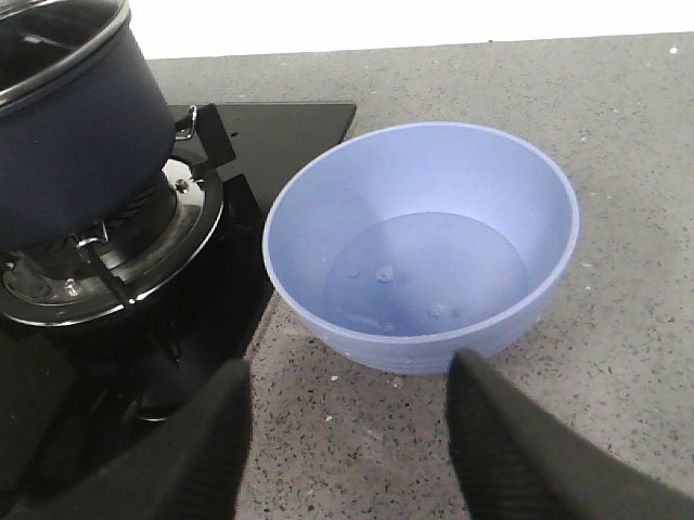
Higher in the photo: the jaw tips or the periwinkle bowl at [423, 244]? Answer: the periwinkle bowl at [423, 244]
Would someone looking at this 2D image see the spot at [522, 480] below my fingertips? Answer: yes
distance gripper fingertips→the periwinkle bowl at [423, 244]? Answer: 20.5 cm
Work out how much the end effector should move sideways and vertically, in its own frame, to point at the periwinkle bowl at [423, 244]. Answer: 4.5 cm right, 3.7 cm down
